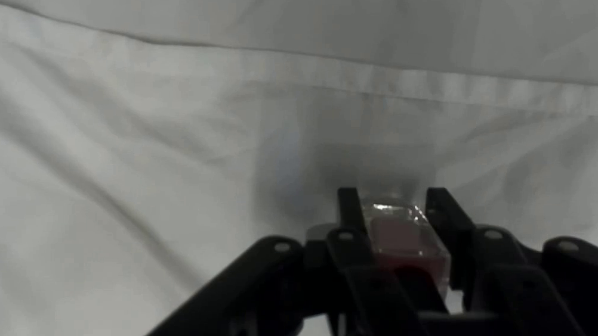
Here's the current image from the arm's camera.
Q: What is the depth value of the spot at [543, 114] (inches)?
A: The camera is 6.6 in from the spot at [543, 114].
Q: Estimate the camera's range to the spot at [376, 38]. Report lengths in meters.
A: Somewhere near 0.161 m.
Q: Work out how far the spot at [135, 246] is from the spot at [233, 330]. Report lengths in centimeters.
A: Close to 10.7 cm.
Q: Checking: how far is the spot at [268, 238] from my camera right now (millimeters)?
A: Roughly 123 mm from the viewpoint.
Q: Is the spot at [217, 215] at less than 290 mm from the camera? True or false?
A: True.
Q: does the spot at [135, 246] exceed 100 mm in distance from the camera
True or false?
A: True.
